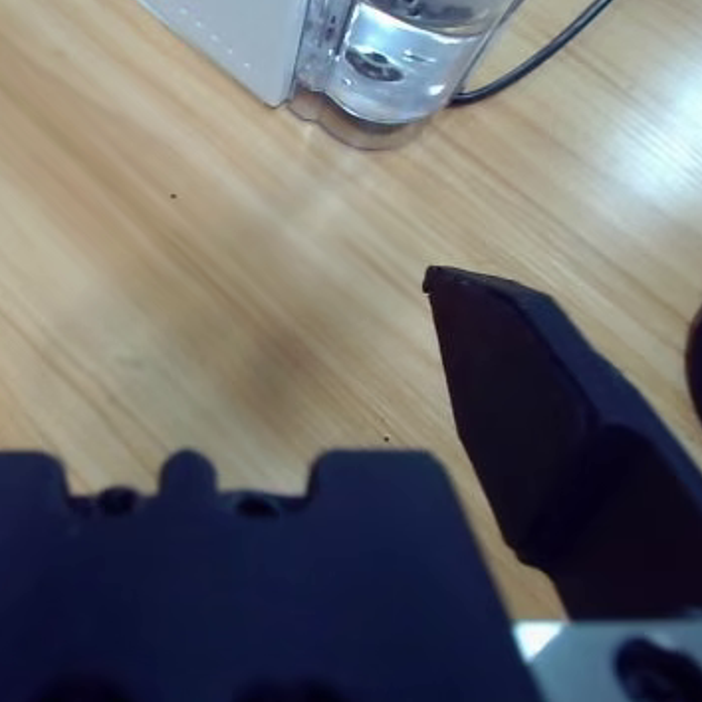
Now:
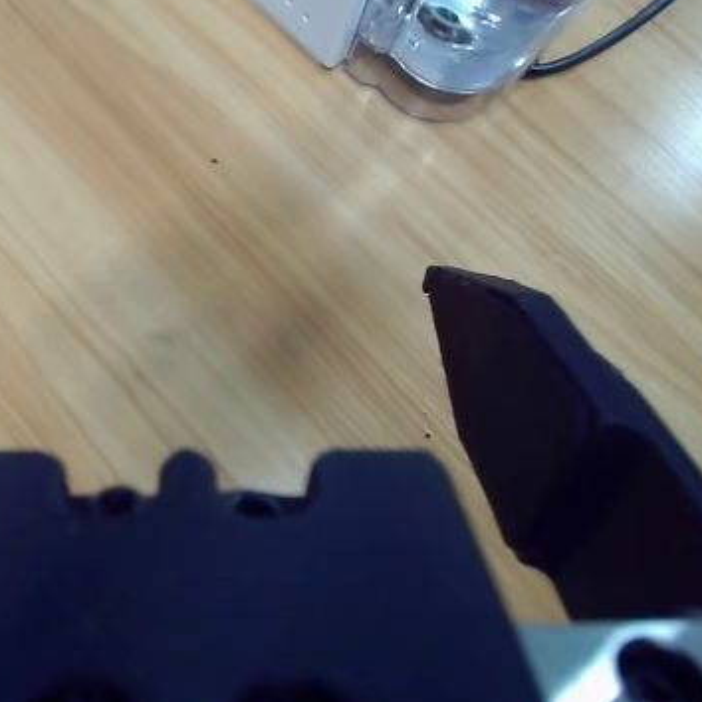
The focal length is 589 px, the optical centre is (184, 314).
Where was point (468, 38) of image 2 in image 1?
[399, 76]
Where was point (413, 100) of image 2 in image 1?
[352, 132]
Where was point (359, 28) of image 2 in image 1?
[296, 70]
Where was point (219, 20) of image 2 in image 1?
[171, 70]
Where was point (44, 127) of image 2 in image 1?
[13, 174]
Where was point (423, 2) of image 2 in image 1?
[349, 46]
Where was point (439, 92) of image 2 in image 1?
[373, 123]
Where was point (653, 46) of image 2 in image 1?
[567, 70]
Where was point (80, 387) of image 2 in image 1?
[57, 415]
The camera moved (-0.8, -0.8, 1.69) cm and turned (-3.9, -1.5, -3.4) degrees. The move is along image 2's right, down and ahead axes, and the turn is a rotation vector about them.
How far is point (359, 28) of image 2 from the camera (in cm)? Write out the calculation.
Same point in image 1: (296, 70)
Lens distortion: small
Without the rotation = (296, 70) rotated by (3.9, 1.5, 3.4) degrees = (332, 28)
Shift in x = 332 - 359 = -27 px
Pixels from centre = 332 - 184 = 148 px
Depth = (focal length * move right - pixels from centre * move ahead) / shift = (589 * (-0.8) - 148 * 1.69) / (-27) = (-471.2 - 250.12) / (-27) = -721.32 / (-27) = 26.7 cm
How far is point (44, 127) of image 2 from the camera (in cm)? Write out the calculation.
Same point in image 1: (13, 174)
Lens distortion: small
Without the rotation = (13, 174) rotated by (3.9, 1.5, 3.4) degrees = (36, 122)
Shift in x = 36 - 44 = -8 px, too small to triangulate
Estimated depth ≈ 29.6 cm
